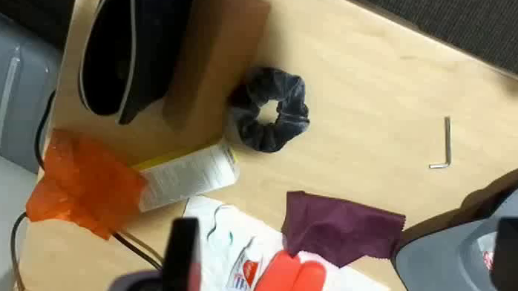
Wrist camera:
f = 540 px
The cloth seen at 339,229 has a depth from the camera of 0.634m.
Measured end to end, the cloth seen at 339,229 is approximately 0.136m.
